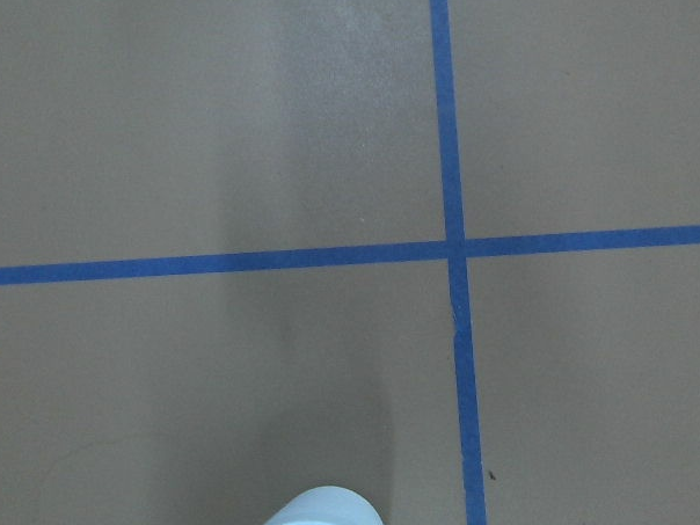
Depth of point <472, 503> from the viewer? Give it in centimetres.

Around 27.4 centimetres.

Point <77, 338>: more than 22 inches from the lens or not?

No.

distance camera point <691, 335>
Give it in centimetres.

Looks like 27.8 centimetres.

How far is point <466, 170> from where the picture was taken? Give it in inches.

Approximately 11.5 inches.

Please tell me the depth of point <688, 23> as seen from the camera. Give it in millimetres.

Roughly 296 millimetres.

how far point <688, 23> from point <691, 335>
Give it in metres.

That's roughly 0.174 metres.

